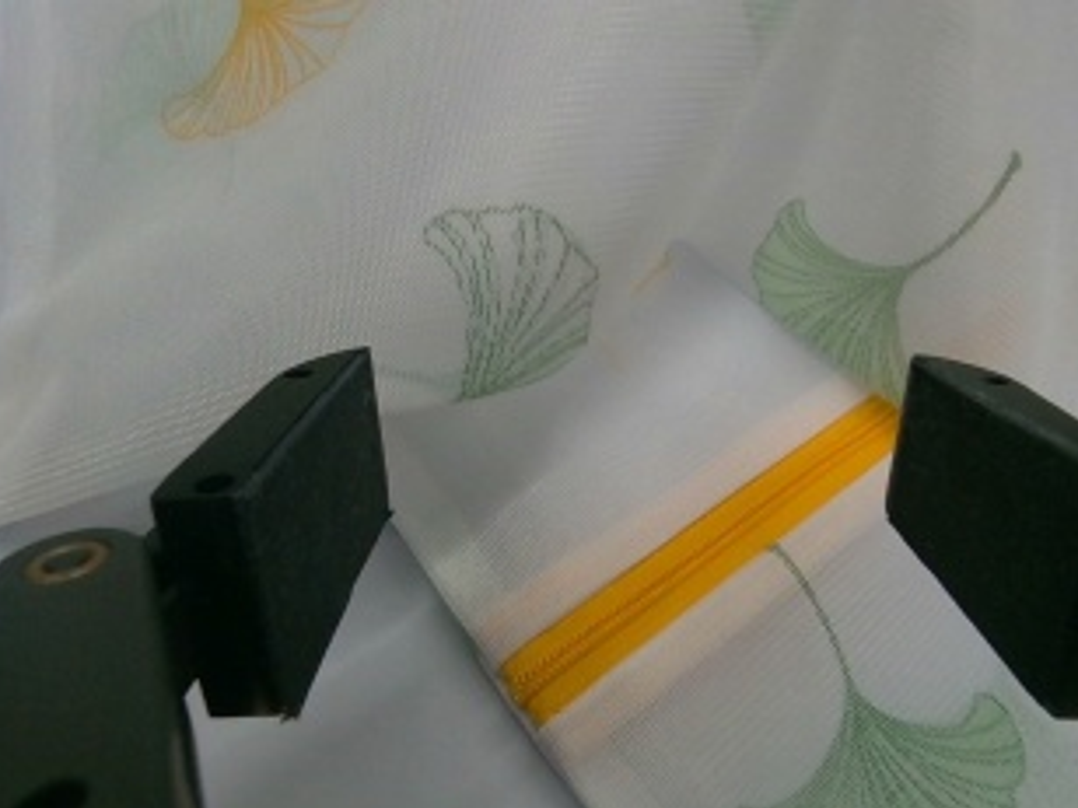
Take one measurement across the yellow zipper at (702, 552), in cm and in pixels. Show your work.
True size ≈ 1.2 cm
Endpoints: (685, 530), (724, 580)
Apparent size = √((724 - 685)² + (580 - 530)²) = 63 px
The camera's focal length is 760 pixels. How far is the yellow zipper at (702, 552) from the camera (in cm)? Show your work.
Depth = focal length · true size / apparent size = 760 · 1.2 / 63 = 14.5 cm
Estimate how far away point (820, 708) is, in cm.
13.1
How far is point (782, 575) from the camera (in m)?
0.14
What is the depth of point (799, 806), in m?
0.12
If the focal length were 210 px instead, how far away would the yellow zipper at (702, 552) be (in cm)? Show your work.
Depth = focal length · true size / apparent size = 210 · 1.2 / 63 = 4.0 cm
